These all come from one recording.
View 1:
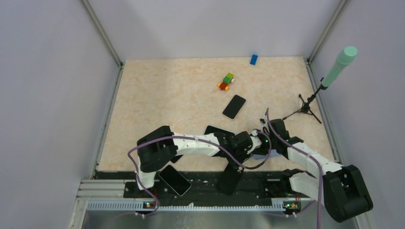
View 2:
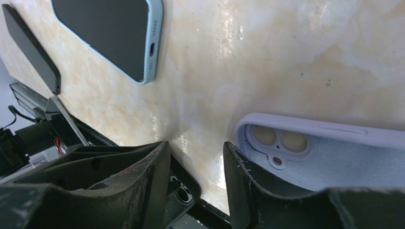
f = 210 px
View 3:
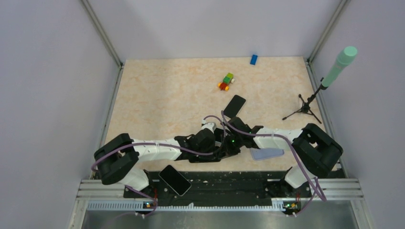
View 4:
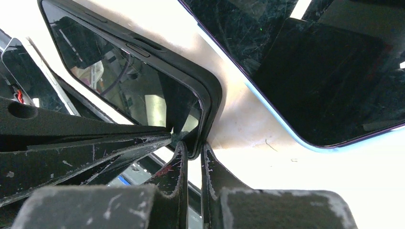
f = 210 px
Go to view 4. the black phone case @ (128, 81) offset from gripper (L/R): left 4 centimeters
